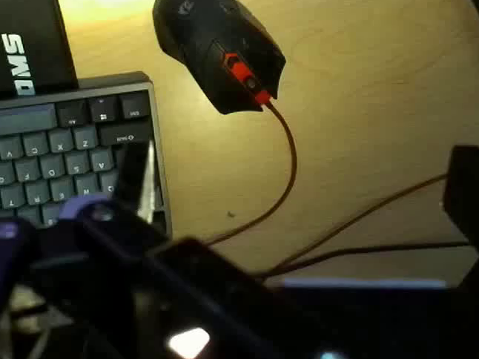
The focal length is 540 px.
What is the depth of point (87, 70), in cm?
43.4
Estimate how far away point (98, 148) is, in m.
0.419
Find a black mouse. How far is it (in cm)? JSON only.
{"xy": [213, 36], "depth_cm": 39.5}
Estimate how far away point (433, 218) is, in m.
0.504
